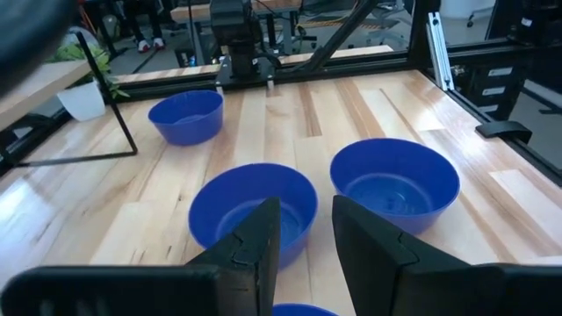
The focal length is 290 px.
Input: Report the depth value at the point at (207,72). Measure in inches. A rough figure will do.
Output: 27 inches.
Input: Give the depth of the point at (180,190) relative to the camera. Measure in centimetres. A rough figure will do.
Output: 38 centimetres.
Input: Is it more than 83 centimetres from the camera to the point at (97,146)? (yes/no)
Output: No.
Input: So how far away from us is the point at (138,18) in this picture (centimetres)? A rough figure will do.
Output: 389 centimetres.
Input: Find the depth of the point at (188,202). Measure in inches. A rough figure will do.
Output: 14 inches.
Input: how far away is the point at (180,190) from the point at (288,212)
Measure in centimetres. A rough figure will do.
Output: 15 centimetres.
